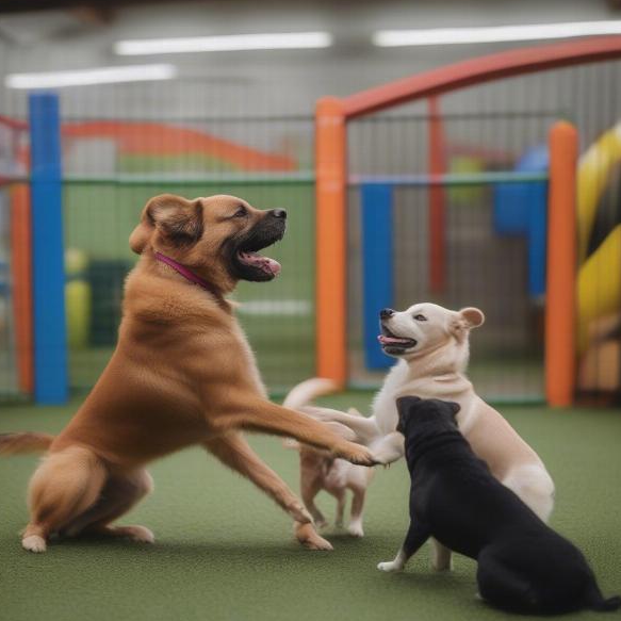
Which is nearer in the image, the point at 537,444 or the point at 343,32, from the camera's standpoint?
the point at 537,444

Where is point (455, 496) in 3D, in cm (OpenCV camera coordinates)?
(41, 52, 260)

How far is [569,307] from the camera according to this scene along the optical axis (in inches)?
248

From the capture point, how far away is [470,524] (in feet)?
8.32

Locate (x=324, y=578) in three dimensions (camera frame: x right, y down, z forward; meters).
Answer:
(0.04, 0.85, 2.93)

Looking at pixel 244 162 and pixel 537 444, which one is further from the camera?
pixel 244 162

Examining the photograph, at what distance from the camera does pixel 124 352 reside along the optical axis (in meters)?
3.31

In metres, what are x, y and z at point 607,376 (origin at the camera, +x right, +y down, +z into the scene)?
(2.05, 0.45, 6.39)

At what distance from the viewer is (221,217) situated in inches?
129

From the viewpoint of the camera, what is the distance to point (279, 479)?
337cm

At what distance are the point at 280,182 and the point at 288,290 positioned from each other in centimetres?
86

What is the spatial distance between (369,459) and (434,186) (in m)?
3.96

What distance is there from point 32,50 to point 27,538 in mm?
11949

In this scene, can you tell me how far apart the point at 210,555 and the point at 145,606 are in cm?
54

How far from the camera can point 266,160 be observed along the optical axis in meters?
9.85

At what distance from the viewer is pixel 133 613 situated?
263 centimetres

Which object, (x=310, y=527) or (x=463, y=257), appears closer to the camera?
(x=310, y=527)

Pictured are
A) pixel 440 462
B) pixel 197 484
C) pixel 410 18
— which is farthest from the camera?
pixel 410 18

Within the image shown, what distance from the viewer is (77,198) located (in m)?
7.04

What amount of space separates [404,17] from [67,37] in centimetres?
511

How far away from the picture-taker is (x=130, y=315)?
129 inches

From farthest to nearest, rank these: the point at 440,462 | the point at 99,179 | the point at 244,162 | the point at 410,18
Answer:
1. the point at 410,18
2. the point at 244,162
3. the point at 99,179
4. the point at 440,462

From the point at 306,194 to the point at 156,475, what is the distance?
3002 mm
